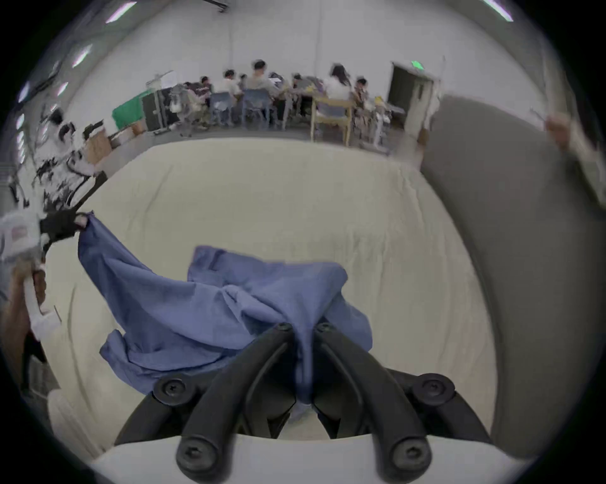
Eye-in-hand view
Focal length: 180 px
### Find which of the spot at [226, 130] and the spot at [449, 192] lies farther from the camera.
I think the spot at [226, 130].

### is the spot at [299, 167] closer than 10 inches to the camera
Nope

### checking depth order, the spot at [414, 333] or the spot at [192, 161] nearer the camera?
The spot at [414, 333], by the look of it.

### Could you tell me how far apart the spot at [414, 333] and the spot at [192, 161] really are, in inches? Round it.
~43 inches

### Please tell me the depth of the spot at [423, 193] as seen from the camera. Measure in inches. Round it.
About 28 inches from the camera.

